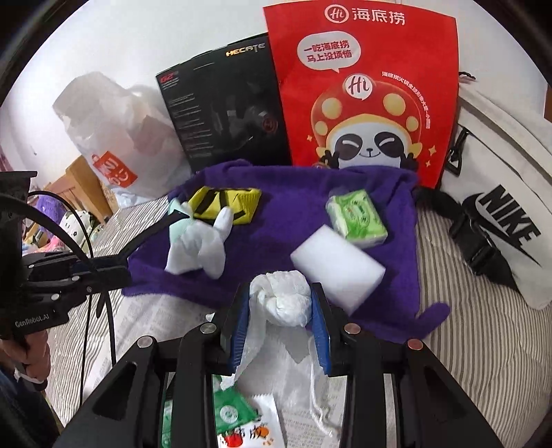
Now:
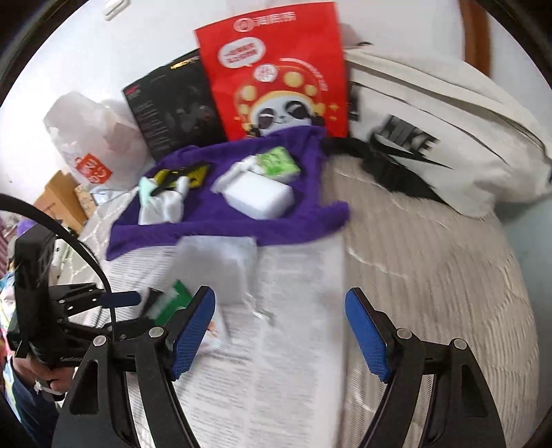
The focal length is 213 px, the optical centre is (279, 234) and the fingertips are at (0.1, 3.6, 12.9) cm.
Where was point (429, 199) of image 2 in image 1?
[507, 287]
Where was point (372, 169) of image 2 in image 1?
[461, 240]
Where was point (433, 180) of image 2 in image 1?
[518, 269]
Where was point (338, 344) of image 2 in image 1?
out of view
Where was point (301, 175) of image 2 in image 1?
[387, 239]
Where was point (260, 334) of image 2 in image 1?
[322, 446]
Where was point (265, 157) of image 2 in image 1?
[345, 205]
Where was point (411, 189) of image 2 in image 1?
[495, 274]
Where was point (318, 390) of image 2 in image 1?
out of view
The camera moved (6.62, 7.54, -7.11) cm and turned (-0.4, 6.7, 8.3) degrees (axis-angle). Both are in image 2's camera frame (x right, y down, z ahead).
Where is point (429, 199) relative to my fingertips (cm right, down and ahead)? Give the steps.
Match in image 1: (507, 287)
Lens distortion: too large to triangulate
Depth ~ 25.1 cm
Right of the camera ~ 21.7 cm
Down from the camera ~ -5.1 cm
Offset = (right, down, depth) - fingertips = (21.7, -5.1, 25.1) - (0.1, 3.6, 12.9) = (21.6, -8.7, 12.2) cm
Between the fingers? no
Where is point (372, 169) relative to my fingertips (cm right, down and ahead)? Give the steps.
Match in image 1: (461, 240)
Lens distortion: too large to triangulate
Depth ~ 28.9 cm
Right of the camera ~ 14.0 cm
Down from the camera ~ -9.8 cm
Offset = (right, down, depth) - fingertips = (14.0, -9.8, 28.9) - (0.1, 3.6, 12.9) = (13.9, -13.4, 16.0) cm
Between the fingers? no
